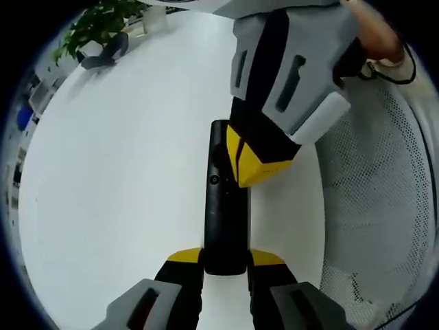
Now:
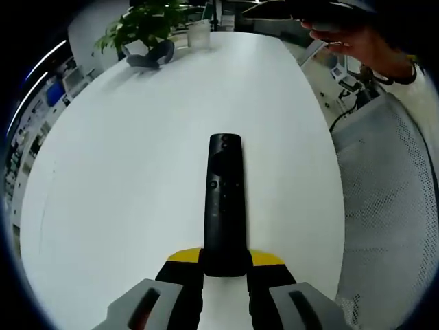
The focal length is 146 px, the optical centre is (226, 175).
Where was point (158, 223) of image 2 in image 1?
[133, 230]
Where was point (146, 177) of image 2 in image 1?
[113, 185]
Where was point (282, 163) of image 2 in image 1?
hidden
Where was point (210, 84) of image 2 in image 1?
[166, 68]
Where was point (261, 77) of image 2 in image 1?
[222, 51]
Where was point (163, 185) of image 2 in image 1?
[129, 190]
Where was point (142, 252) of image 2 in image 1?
[127, 260]
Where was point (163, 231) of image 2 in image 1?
[139, 237]
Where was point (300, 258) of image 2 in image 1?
[279, 245]
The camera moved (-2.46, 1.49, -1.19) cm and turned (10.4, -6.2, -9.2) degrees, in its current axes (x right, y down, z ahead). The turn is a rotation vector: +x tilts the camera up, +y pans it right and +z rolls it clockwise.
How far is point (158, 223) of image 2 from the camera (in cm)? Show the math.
In image 1: (133, 230)
Lens distortion: too large to triangulate
Estimated depth ~ 13.5 cm
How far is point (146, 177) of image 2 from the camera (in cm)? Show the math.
In image 1: (113, 185)
Lens distortion: too large to triangulate
Estimated depth ~ 15.9 cm
